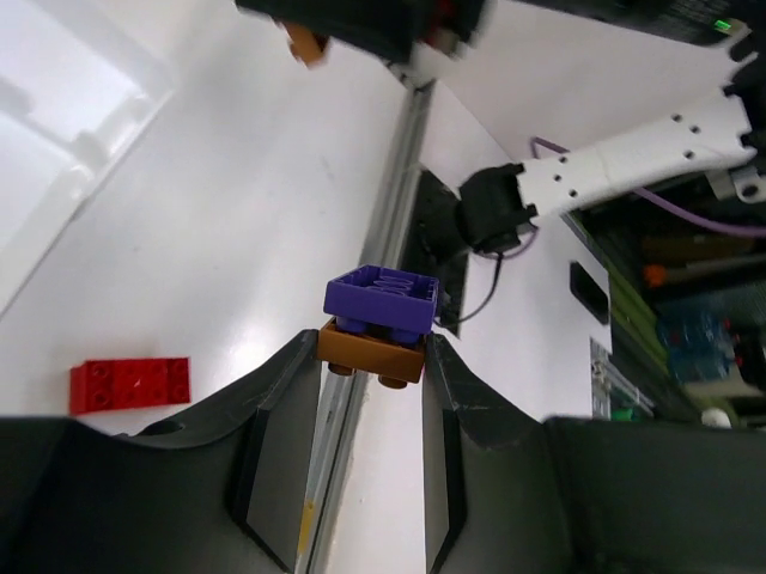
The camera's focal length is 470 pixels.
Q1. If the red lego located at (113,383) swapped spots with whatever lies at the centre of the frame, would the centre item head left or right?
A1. Left

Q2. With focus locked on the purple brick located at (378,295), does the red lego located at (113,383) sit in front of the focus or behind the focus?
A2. Behind the focus

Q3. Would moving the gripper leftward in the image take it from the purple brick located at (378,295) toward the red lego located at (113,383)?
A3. Yes

